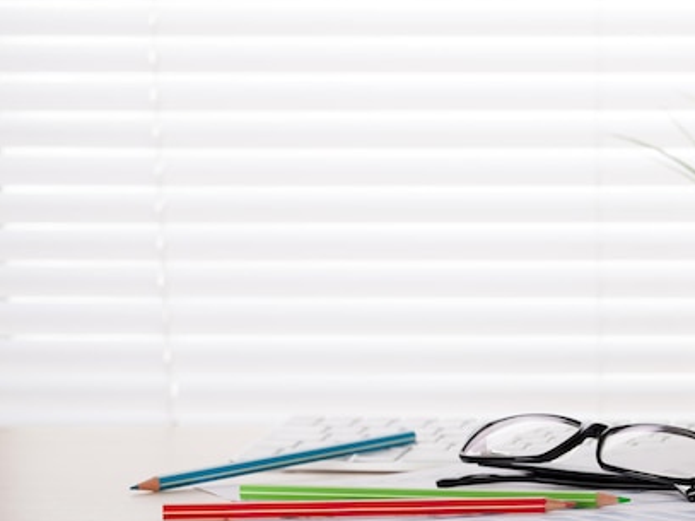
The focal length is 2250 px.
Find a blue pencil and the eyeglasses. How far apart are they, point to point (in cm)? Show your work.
Blue pencil: at (272, 462), depth ≈ 107.4 cm
Eyeglasses: at (612, 455), depth ≈ 106.2 cm
Difference in the image plane ≈ 16.2 cm
Depth difference = 107.4 - 106.2 = 1.2 cm
Distance = √(difference in the image plane² + depth difference²) = √(16.2² + 1.2²) = 16.2 cm
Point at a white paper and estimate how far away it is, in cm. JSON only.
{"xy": [661, 516], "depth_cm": 96.9}
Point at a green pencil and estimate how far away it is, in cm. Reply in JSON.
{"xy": [410, 492], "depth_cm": 99.1}
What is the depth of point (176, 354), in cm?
149.4
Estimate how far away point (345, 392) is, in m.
1.492
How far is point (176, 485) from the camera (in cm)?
104.5
